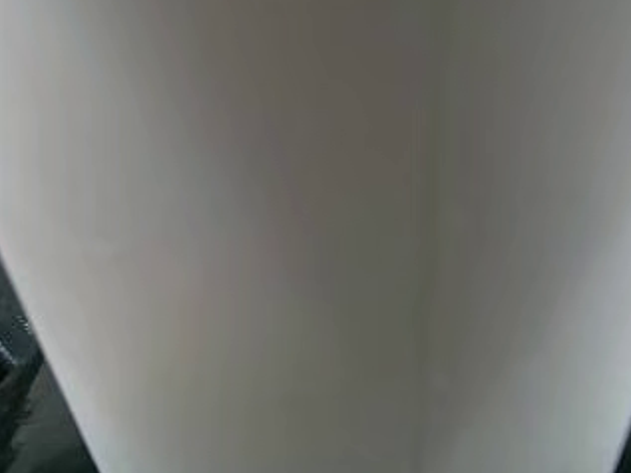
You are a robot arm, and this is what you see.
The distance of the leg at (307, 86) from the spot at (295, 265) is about 1.4 centimetres.
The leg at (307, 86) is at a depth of 5.0 centimetres.
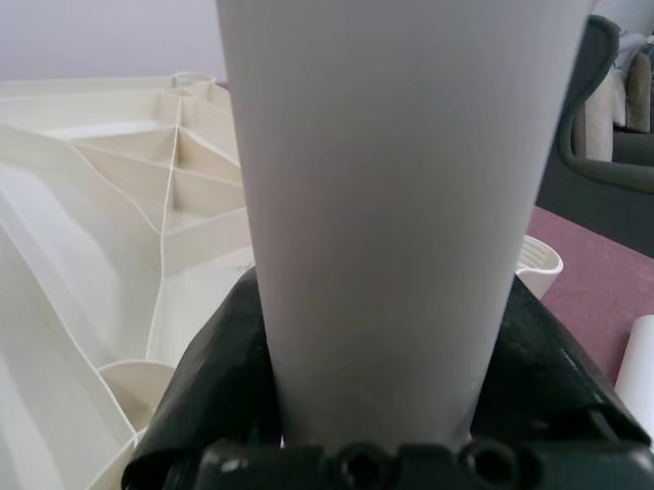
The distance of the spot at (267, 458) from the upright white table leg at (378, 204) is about 3.8 centimetres.
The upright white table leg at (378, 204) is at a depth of 5.6 centimetres.
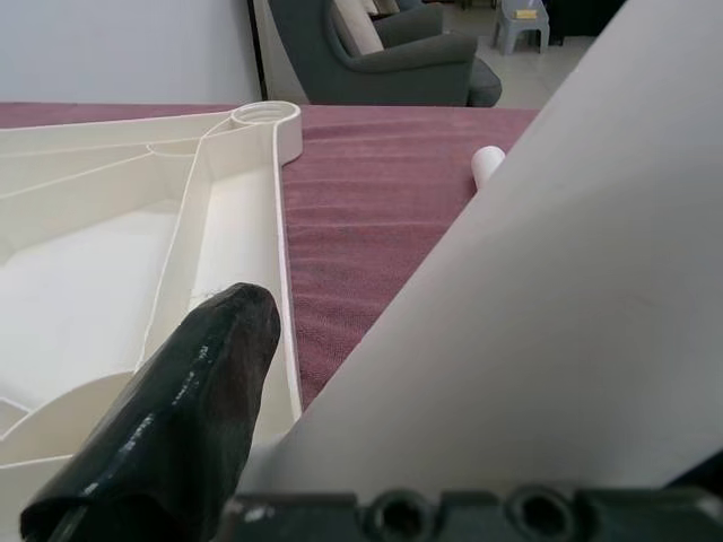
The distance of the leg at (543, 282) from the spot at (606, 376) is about 1.5 centimetres.
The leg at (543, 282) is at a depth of 6.6 centimetres.
